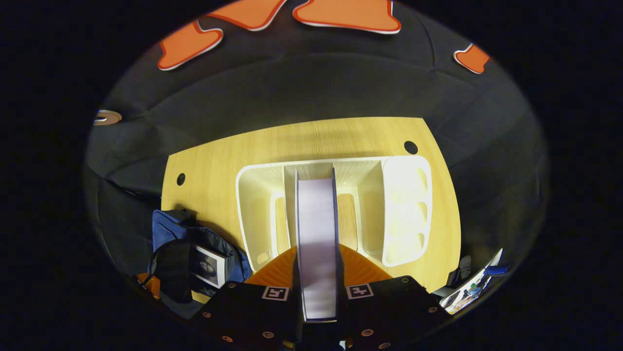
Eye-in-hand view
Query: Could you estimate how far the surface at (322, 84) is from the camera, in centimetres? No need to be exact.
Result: roughly 27 cm
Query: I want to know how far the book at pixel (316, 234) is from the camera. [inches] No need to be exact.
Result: roughly 5 in
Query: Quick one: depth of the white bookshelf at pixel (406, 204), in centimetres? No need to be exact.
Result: roughly 24 cm
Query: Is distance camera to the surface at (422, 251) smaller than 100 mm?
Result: no
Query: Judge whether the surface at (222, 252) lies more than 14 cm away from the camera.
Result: yes
